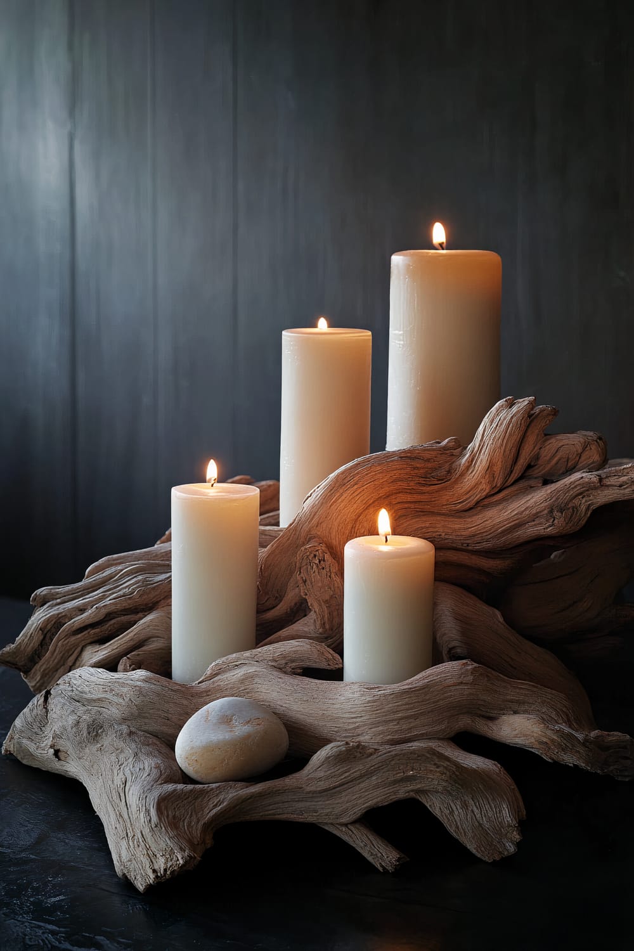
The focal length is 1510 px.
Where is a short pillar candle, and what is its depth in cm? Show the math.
Pixel: (212, 574)
Opposite edges: (201, 676), (212, 459)
Size in pixels = √((212 − 201)² + (676 − 459)²) = 217 px
Real size ≈ 16.0 cm
Depth = focal length × real size ÷ size in pixels = 1510 × 16.0 ÷ 217 = 111.3 cm
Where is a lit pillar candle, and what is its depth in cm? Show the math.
Pixel: (442, 342)
Opposite edges: (428, 441), (440, 224)
Size in pixels = √((440 − 428)² + (441 − 224)²) = 217 px
Real size ≈ 17.2 cm
Depth = focal length × real size ÷ size in pixels = 1510 × 17.2 ÷ 217 = 119.7 cm
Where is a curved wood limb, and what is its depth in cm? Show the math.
Pixel: (198, 813)
Opposite edges: (4, 749), (521, 813)
Size in pixels = √((521 − 4)² + (813 − 749)²) = 521 px
Real size ≈ 33.2 cm
Depth = focal length × real size ÷ size in pixels = 1510 × 33.2 ÷ 521 = 96.2 cm
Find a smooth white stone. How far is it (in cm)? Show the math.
Pixel: (230, 741)
Opposite edges: (175, 752), (285, 730)
Size in pixels = √((285 − 175)² + (752 − 730)²) = 112 px
Real size ≈ 7.4 cm
Depth = focal length × real size ÷ size in pixels = 1510 × 7.4 ÷ 112 = 99.8 cm
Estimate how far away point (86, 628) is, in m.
1.173
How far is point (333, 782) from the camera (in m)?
0.963
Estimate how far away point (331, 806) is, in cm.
96.3
